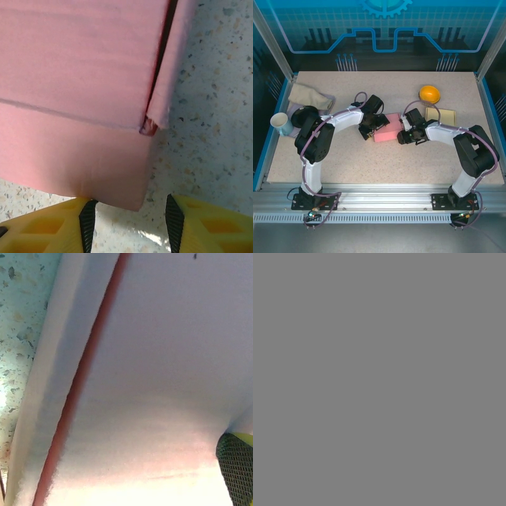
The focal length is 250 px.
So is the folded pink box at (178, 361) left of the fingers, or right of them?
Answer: right
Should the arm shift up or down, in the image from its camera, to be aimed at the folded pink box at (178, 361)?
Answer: up
